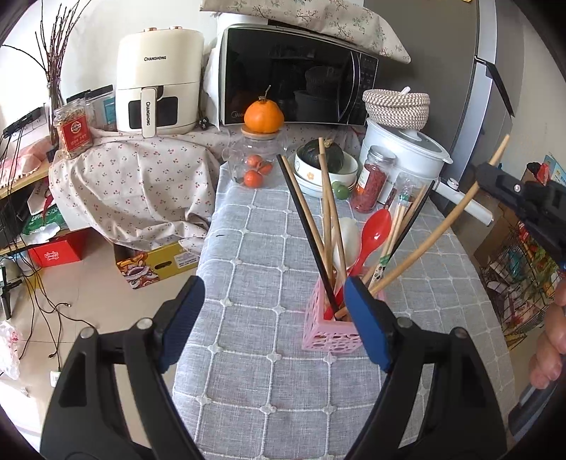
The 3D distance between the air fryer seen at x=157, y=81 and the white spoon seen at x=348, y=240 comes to 50.6cm.
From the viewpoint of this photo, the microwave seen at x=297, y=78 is 44.9cm away.
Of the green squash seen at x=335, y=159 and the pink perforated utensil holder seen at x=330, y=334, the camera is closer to the pink perforated utensil holder.
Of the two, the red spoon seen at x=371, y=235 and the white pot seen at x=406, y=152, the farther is the white pot.
